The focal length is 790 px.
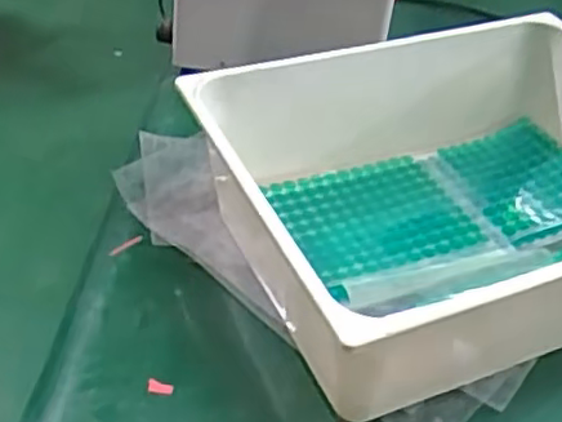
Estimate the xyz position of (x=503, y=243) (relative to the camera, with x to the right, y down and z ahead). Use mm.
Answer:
(179, 26, 625)

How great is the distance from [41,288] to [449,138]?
1129mm

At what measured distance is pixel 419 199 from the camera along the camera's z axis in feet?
2.160

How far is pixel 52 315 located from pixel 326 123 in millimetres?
1088

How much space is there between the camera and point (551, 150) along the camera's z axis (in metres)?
0.713

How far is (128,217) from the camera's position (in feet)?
2.097

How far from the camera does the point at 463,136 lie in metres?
0.733

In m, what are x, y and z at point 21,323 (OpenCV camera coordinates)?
(-0.521, 0.225, 1.603)

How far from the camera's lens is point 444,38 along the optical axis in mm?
695

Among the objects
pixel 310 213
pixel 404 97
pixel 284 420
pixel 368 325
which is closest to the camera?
pixel 368 325

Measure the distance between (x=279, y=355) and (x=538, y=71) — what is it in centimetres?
37.6

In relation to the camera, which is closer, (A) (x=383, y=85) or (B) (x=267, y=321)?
(B) (x=267, y=321)

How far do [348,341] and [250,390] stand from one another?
5.79 inches

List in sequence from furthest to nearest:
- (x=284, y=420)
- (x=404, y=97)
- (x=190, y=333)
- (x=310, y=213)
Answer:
1. (x=404, y=97)
2. (x=310, y=213)
3. (x=190, y=333)
4. (x=284, y=420)

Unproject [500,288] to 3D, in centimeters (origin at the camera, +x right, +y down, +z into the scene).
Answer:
(12.3, 4.3, 43.6)

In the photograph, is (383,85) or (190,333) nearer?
(190,333)

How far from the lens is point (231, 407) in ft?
1.703

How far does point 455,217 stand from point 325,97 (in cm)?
14.8

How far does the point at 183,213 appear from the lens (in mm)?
645

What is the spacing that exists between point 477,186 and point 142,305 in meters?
0.302

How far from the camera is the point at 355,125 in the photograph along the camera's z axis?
692 millimetres

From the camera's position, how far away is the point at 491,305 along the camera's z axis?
0.437 metres

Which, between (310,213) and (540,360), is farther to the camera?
(310,213)
